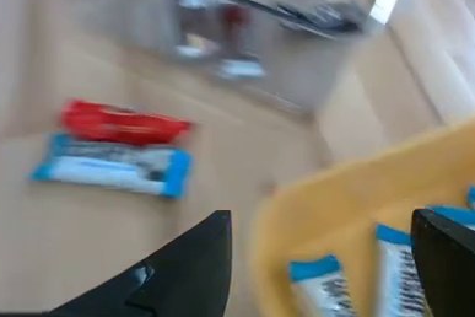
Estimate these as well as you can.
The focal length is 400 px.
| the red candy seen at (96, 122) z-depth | 25.8 centimeters. |
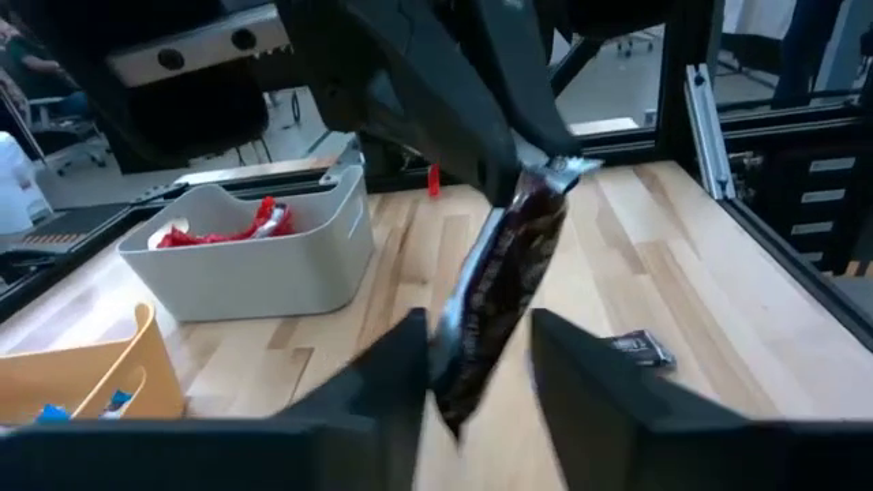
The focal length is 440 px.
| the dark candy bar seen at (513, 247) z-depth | 7.9 centimeters. |
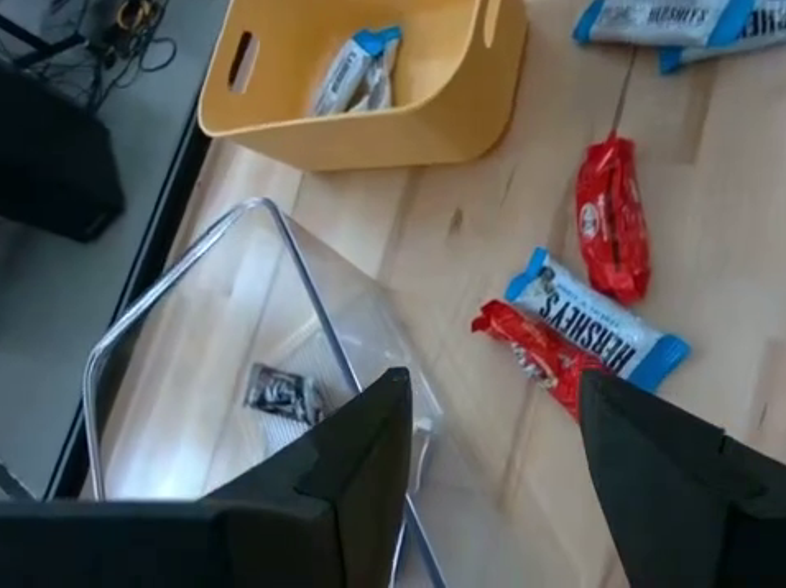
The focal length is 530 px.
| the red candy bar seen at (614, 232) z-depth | 25.9 centimeters. |
